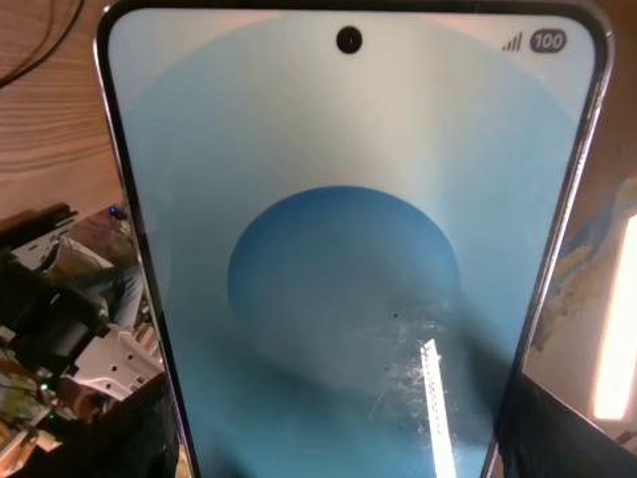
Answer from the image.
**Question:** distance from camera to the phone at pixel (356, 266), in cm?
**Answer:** About 7.5 centimetres.

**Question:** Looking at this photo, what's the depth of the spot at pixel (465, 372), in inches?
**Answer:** Depth: 3.2 inches.

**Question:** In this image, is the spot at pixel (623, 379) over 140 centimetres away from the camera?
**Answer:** Yes.

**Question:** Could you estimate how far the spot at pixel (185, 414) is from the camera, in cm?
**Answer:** It's 9.3 centimetres away.

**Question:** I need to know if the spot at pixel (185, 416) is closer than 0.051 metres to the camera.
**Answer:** No.

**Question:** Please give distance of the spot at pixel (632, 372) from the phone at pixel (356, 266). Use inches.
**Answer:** 122.7 inches or so.

